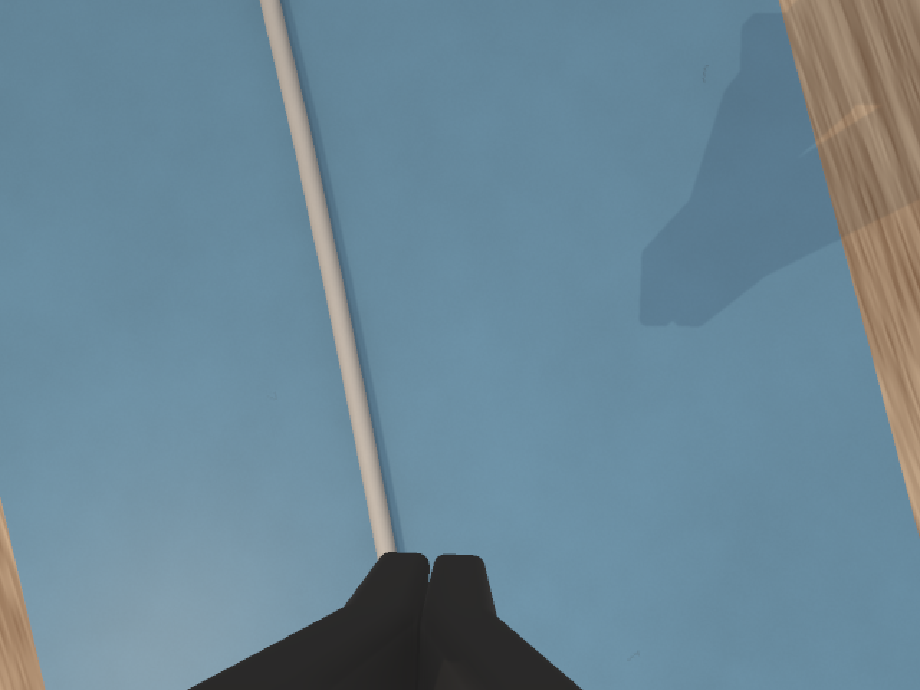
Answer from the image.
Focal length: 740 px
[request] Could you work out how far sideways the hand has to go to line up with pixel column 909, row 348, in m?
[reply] 0.15 metres right
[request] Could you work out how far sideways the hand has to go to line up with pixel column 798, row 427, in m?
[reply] 0.12 metres right
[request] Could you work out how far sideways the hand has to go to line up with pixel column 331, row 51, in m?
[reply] 0.04 metres left
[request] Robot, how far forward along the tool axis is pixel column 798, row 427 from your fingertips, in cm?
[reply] about 13 centimetres
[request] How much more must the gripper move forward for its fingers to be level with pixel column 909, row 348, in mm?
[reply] about 129 millimetres
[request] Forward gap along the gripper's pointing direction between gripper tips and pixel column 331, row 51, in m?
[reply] about 0.13 metres
